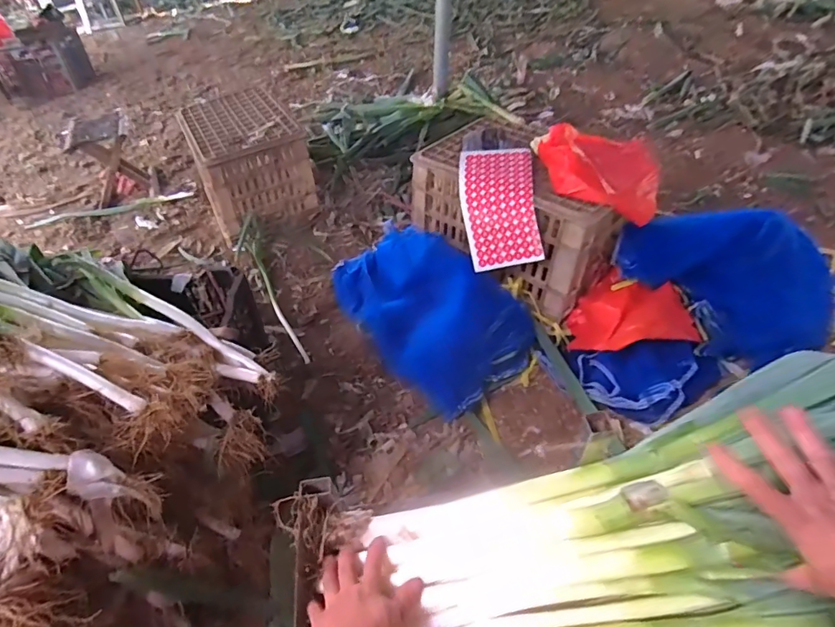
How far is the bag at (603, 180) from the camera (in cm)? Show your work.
Opposite edges: (532, 142), (658, 193)
Actual size ≈ 31.3 cm
Size in the image = √((658 − 532)² + (193 − 142)²) = 136 px
Focal length ≈ 480 px
Depth = focal length × actual size / size in the image = 480 × 31.3 / 136 = 110.5 cm
